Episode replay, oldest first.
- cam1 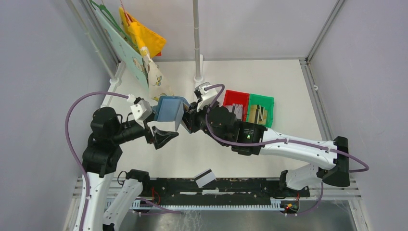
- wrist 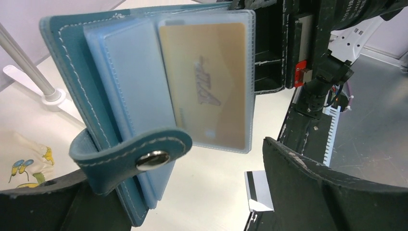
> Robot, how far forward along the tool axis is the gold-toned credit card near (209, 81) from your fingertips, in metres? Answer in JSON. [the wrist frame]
{"value_m": 0.016}
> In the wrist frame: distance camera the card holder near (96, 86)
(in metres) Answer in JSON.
{"value_m": 0.082}
